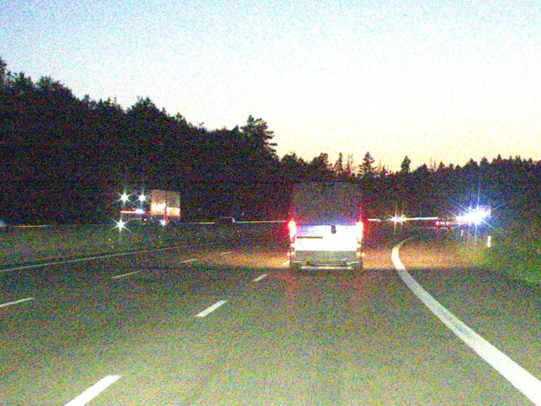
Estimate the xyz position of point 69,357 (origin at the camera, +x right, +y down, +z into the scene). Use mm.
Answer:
(-2158, 1649, 21004)

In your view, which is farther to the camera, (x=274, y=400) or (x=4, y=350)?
(x=4, y=350)

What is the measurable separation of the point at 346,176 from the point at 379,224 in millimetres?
1528

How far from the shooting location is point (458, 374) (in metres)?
19.1

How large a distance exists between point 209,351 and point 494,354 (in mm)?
3258

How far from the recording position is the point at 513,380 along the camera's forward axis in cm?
1856

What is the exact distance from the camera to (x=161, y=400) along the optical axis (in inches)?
637

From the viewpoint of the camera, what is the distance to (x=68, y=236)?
70.4m

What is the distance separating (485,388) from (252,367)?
9.47 ft

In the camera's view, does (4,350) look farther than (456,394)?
Yes

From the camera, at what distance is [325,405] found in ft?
52.6

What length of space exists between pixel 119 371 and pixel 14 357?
6.96ft

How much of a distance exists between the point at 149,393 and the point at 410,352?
243 inches

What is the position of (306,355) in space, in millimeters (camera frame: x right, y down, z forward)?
(399, 1686, 21734)

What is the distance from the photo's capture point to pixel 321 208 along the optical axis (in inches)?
2009

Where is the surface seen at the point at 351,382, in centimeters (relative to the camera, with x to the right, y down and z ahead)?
(76, 167, 1811)

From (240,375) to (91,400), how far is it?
282cm

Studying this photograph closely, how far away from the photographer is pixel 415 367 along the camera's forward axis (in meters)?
19.9

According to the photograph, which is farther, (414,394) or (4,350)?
(4,350)

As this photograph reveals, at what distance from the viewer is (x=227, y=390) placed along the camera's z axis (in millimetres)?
17176

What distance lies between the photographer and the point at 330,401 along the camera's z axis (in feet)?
53.8
